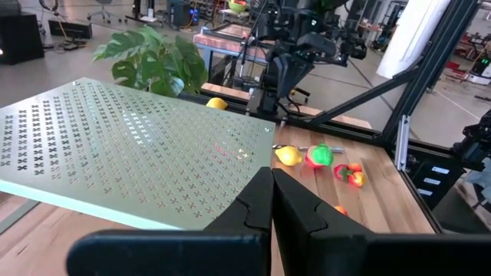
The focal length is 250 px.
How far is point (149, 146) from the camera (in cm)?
27.6
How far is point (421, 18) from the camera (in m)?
3.535
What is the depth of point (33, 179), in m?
0.206
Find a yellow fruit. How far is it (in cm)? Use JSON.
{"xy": [288, 154], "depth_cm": 54.6}
